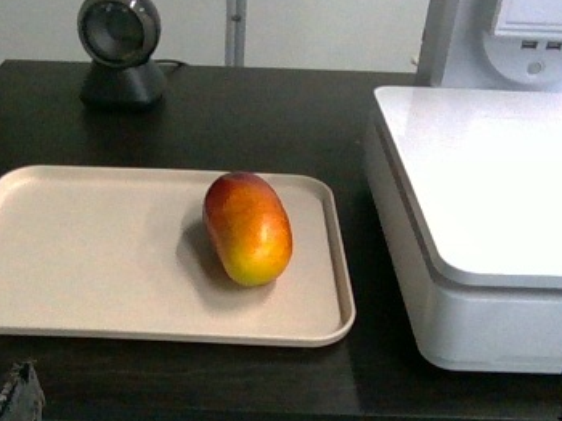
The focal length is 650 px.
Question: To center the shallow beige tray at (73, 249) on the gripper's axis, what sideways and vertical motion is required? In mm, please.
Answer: 139 millimeters to the left, then 206 millimeters down

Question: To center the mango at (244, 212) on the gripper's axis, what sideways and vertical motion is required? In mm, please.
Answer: 3 millimeters to the left, then 158 millimeters down

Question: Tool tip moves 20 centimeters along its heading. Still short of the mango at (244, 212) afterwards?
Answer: Yes

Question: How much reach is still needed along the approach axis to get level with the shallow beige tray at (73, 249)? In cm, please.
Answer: 35.8 centimeters

